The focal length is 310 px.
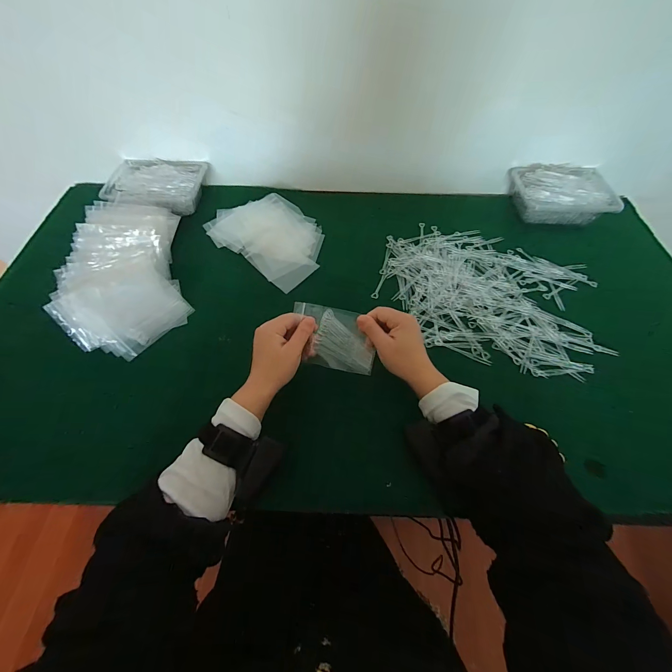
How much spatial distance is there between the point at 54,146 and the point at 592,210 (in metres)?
1.302

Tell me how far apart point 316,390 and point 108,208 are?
0.481 meters

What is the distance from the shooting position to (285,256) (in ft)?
1.847

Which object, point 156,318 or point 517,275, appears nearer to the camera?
point 156,318

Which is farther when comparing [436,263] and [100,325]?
[436,263]

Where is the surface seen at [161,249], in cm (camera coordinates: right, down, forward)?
(-28.6, -14.2, 50.6)

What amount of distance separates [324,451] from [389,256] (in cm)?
36.4

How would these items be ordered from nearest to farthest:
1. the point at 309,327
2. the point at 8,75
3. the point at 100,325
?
the point at 309,327
the point at 100,325
the point at 8,75

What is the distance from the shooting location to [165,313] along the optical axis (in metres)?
0.483

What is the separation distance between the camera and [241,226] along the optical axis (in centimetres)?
57.8

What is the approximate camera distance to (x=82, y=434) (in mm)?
605

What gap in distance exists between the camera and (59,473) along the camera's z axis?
0.574m

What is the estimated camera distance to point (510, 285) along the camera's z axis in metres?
0.532

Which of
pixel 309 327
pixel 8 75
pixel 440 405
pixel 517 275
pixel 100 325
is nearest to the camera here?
pixel 440 405

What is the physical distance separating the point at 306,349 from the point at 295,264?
209mm

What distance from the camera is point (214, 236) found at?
57.7 centimetres

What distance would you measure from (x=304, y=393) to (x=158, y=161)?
1.819ft

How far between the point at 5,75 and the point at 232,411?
1012 millimetres

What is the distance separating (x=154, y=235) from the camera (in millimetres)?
505

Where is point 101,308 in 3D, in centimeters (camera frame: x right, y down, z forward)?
(-34.1, -3.9, 44.8)

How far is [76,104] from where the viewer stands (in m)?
0.826

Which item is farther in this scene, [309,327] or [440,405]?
[309,327]

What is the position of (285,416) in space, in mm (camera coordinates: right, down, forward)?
(-85, 136, 521)
